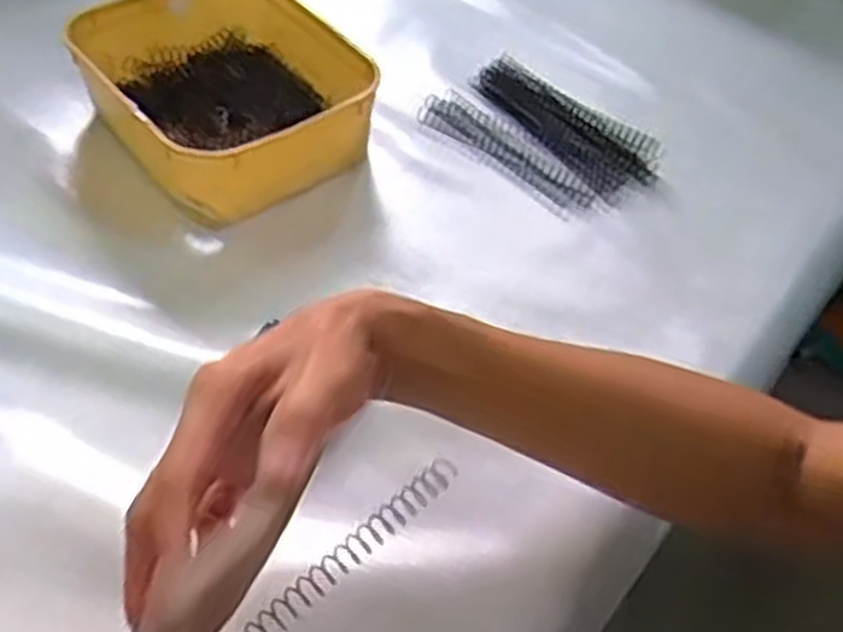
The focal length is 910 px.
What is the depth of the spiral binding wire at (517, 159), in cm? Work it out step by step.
Opposite edges: (425, 99), (593, 205)
True size: about 14.6 cm
Size in the image = sqrt((593 - 425)^2 + (205 - 99)^2) = 199 px
Depth = focal length * true size / size in the image = 910 * 14.6 / 199 = 66.8 cm
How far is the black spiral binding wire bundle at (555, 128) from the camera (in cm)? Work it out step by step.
Opposite edges: (474, 81), (654, 183)
True size: about 15.6 cm
Size in the image = sqrt((654 - 474)^2 + (183 - 81)^2) = 207 px
Depth = focal length * true size / size in the image = 910 * 15.6 / 207 = 68.6 cm
